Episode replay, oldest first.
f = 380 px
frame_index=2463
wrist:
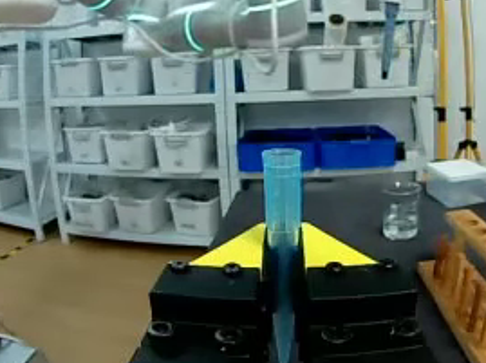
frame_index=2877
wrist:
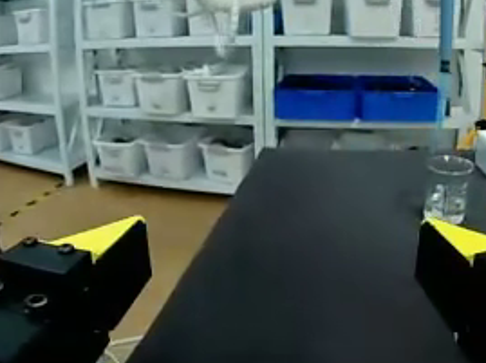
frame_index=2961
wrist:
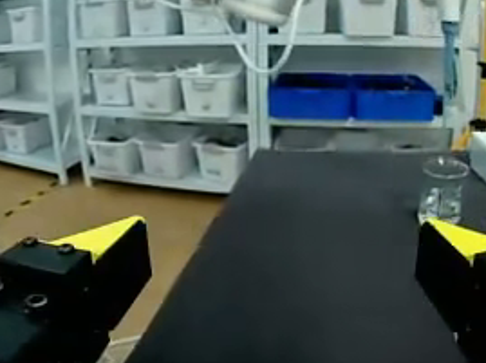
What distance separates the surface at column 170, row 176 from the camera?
The depth is 2.3 meters.
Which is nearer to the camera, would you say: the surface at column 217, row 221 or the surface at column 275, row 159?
That's the surface at column 217, row 221.
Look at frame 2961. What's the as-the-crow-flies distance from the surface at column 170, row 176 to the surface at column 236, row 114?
That's roughly 0.6 meters.
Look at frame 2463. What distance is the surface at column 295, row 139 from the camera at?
It's 2.3 meters away.
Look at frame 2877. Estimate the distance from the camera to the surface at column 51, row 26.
About 2.1 meters.
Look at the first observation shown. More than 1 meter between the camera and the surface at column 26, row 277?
Yes.
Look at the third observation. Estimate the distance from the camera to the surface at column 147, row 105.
2.1 meters or so.
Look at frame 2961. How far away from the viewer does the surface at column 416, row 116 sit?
Approximately 1.7 meters.
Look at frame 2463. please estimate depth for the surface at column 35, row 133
2.5 meters, roughly.
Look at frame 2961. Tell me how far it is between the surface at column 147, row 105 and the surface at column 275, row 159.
Roughly 1.5 meters.
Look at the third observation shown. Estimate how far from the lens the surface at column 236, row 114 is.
About 2.0 meters.
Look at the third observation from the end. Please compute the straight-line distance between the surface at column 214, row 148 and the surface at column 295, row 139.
The distance is about 0.5 meters.
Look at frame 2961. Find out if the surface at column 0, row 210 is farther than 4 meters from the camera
No.
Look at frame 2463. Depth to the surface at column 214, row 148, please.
About 2.2 meters.
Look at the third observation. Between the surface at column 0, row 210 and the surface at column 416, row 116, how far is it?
I'd say 2.5 meters.
